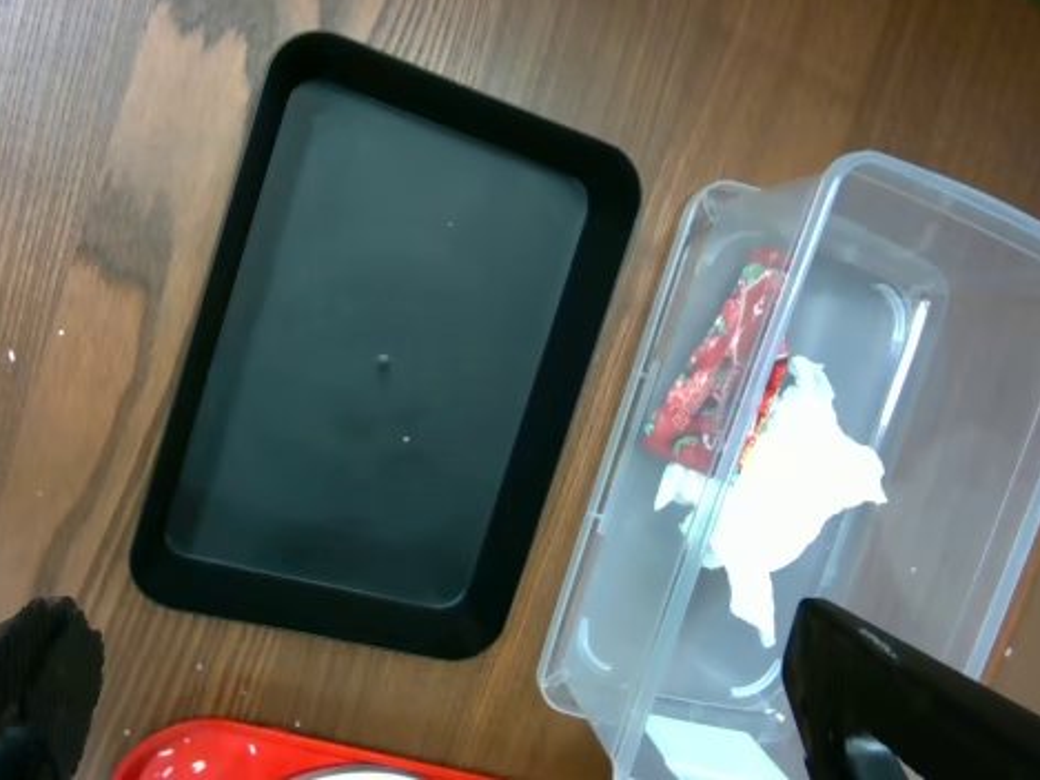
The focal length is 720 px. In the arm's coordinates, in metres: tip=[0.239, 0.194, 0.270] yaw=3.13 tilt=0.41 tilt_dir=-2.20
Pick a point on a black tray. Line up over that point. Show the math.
Black tray: at (375, 337)
Where the gripper would land: (307, 382)
Gap right in the image ≈ 0.035 m
Gap up in the image ≈ 0.022 m
Image right, in the arm's axes = (cos(yaw), sin(yaw)) = (cos(3.13), sin(3.13)) = (-1.000, 0.012)
Image up, in the arm's axes = (-sin(yaw), cos(yaw)) = (-0.012, -1.000)
Move = gap right · image right + gap up · image up = 0.035 · (-1.000, 0.012) + 0.022 · (-0.012, -1.000) = (-0.035, -0.022) m
Goal = tip + move = (0.239, 0.194) + (-0.035, -0.022) = (0.204, 0.172) m
Distance to move = √((-0.035)² + (-0.022)²) = 0.041 m
Lined up before moving (within 0.02 m)? 0.041 ≥ 0.02, so no
